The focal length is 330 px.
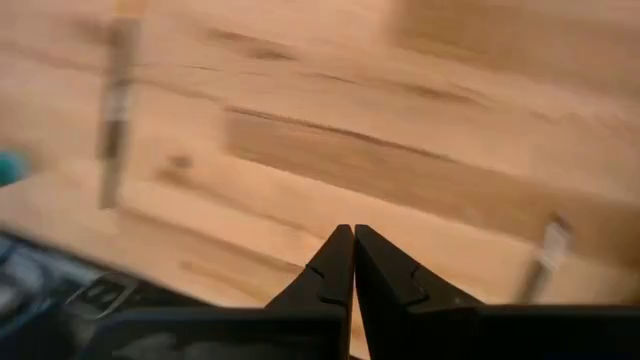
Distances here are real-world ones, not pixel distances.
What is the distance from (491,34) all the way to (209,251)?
0.28m

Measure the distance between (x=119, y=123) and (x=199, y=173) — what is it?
0.08 metres

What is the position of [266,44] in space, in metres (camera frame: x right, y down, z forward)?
(-0.037, -0.084, 0.199)

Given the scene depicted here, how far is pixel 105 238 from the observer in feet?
1.13

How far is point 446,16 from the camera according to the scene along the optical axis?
0.17m

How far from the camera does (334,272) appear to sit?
6.9 centimetres

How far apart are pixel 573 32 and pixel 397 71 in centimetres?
8.5

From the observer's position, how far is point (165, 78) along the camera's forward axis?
0.23 meters

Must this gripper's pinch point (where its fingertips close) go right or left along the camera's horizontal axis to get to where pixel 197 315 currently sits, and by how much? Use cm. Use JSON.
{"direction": "left", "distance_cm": 2.4}

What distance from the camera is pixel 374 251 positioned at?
0.268ft

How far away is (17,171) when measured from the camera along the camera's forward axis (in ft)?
1.06

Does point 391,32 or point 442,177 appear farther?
point 442,177

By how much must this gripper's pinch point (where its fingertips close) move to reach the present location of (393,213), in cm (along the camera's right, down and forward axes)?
(3.7, 0.5, 12.1)

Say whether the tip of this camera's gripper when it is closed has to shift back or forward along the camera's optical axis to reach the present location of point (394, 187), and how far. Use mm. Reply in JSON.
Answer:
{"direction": "forward", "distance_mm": 112}

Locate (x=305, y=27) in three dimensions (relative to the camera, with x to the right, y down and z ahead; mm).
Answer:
(-13, -89, 188)

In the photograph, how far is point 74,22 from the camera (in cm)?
23.0

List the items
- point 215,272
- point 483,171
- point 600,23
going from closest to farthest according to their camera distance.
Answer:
point 600,23 < point 483,171 < point 215,272

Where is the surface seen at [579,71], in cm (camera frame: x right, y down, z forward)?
(12.7, -5.5, 16.2)

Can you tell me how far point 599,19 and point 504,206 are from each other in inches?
4.27

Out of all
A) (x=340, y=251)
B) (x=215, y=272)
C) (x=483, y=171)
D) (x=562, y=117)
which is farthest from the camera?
(x=215, y=272)

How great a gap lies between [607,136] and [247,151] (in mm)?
220

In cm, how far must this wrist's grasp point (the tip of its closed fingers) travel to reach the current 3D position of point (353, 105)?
11.4

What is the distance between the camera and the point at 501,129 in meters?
0.18

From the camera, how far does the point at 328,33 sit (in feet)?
0.61

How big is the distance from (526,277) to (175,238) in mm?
298

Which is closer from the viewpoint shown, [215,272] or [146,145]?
[146,145]

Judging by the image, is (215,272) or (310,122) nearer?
(310,122)
